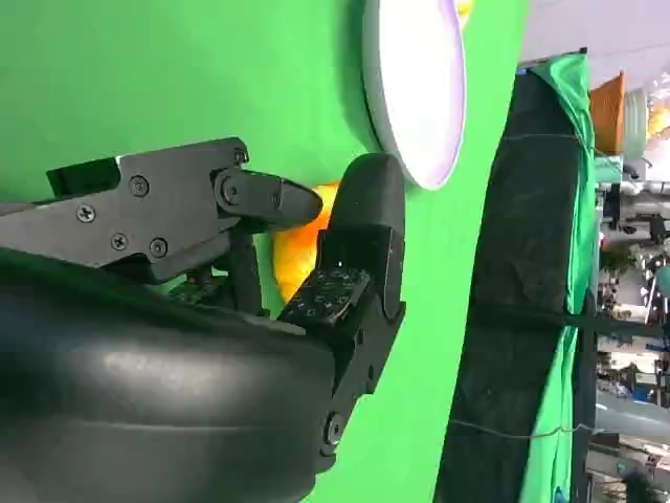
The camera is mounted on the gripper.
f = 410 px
(1) Give a pixel on the plate, and its distance along the optical axis in inches.
Solution: (x=414, y=84), 12.5 inches
(2) pixel (x=515, y=429) further than 53 inches from cam
Return a boolean.
Solution: false
